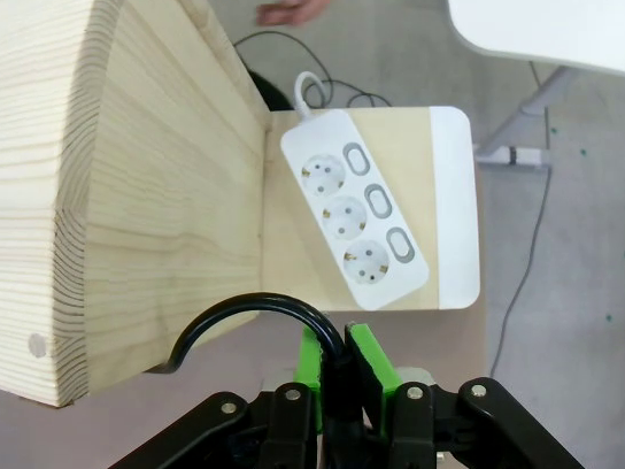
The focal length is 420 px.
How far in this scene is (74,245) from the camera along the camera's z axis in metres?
0.12

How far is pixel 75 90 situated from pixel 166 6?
7.7 centimetres

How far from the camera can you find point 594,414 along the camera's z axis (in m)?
1.17

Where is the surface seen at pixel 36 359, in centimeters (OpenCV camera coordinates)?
(-8.4, 3.8, 10.3)

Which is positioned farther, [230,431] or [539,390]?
[539,390]

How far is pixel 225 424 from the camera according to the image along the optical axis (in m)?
0.09

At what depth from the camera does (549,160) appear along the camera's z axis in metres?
1.25

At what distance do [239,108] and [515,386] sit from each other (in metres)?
1.32

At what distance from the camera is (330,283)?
38.3 cm

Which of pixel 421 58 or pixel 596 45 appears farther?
pixel 421 58

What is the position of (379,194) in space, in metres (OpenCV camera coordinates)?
(0.056, -0.033, 0.346)

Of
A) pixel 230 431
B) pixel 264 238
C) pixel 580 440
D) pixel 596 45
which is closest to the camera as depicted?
pixel 230 431

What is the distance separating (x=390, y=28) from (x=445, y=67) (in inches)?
9.55

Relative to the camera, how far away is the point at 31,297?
0.342ft

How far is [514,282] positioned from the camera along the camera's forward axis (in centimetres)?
124.7

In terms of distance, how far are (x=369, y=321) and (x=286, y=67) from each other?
3.793 feet

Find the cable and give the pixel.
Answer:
[251,304]

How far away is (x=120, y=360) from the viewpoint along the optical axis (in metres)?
0.15
